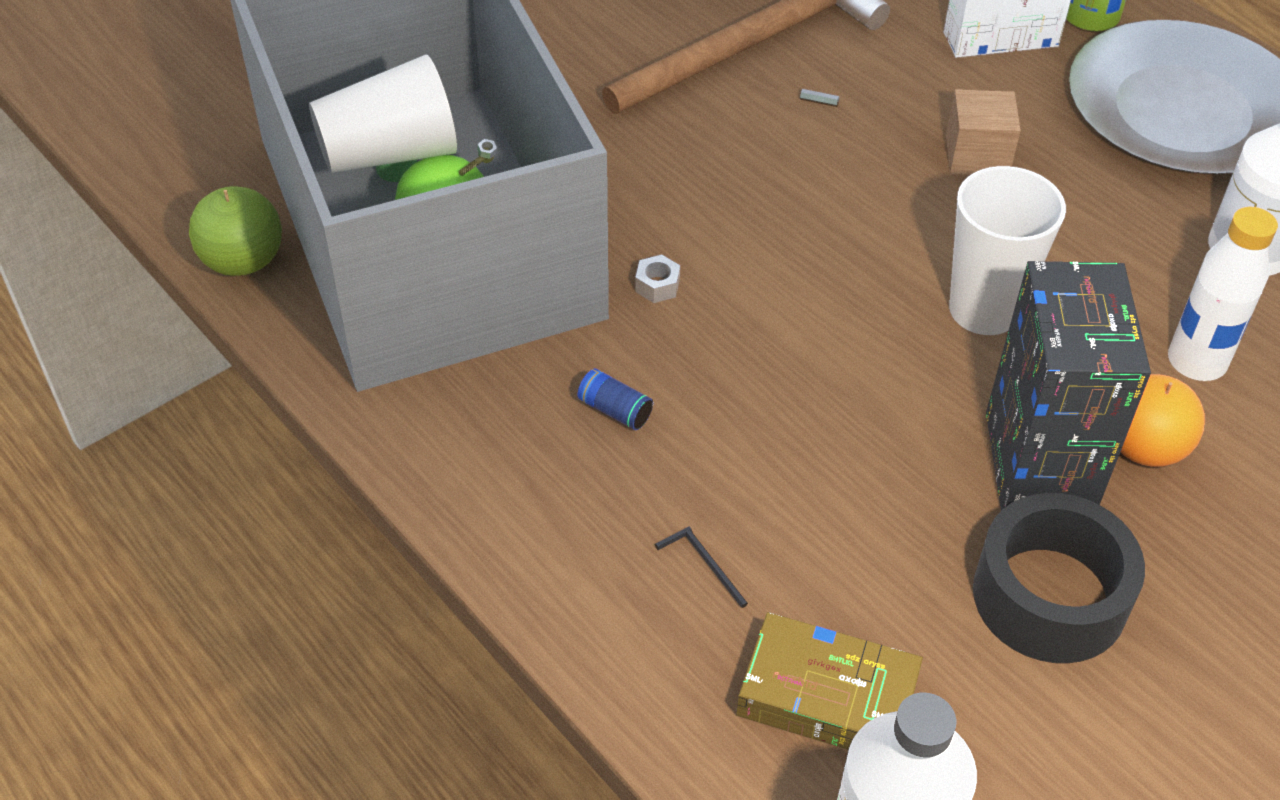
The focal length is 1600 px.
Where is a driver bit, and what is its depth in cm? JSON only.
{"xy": [819, 97], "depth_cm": 139.3}
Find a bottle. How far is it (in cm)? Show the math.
Position in the image: (1224, 296)
Endpoints: (1196, 281), (1255, 305)
Size in pixels = √((1255 - 1196)² + (305 - 281)²) = 64 px
Real size ≈ 4.4 cm
Depth = focal length · real size / size in pixels = 1600 · 4.4 / 64 = 110.0 cm
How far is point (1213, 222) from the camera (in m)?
1.31
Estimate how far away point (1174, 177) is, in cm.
134.1
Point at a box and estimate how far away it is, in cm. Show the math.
Position in the image: (822, 681)
Endpoints: (813, 738), (843, 634)
Size in pixels = √((843 - 813)² + (738 - 634)²) = 108 px
Real size ≈ 6.9 cm
Depth = focal length · real size / size in pixels = 1600 · 6.9 / 108 = 102.2 cm
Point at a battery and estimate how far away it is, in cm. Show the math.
Position in the image: (615, 399)
Endpoints: (582, 381), (648, 417)
Size in pixels = √((648 - 582)² + (417 - 381)²) = 75 px
Real size ≈ 5.5 cm
Depth = focal length · real size / size in pixels = 1600 · 5.5 / 75 = 117.3 cm
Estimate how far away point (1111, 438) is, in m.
1.04
